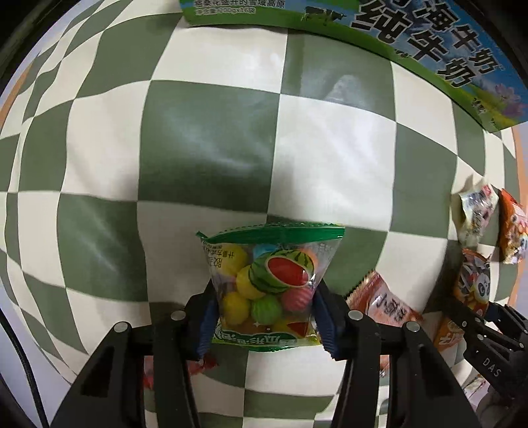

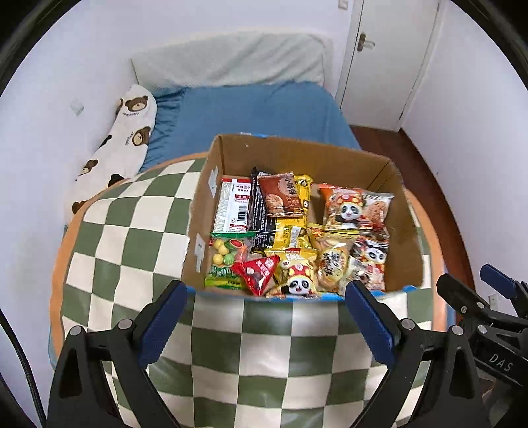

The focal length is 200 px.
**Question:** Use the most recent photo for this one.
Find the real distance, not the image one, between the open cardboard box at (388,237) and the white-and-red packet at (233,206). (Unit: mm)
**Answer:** The distance from the open cardboard box at (388,237) to the white-and-red packet at (233,206) is 299 mm.

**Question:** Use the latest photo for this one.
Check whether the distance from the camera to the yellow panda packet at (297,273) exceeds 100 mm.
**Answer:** yes

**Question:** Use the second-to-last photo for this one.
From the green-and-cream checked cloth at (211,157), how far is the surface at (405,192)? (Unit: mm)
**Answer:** The estimated distance from the surface at (405,192) to the green-and-cream checked cloth at (211,157) is 132 mm.

